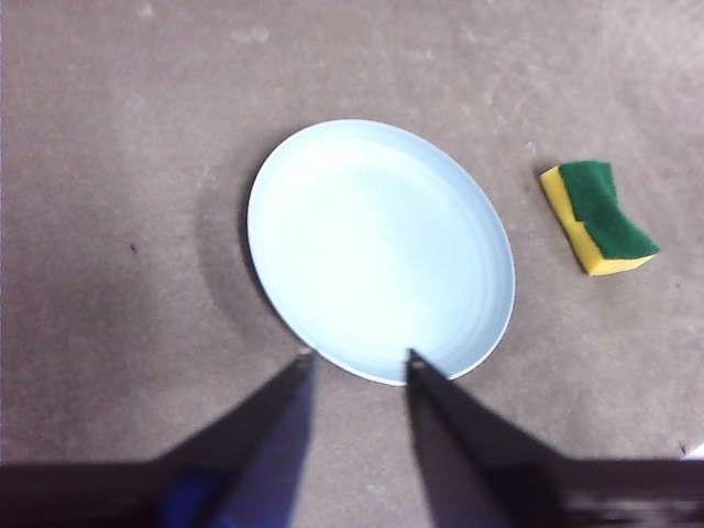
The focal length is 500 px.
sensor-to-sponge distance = 430 mm.
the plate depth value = 367 mm.
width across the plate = 203 mm.
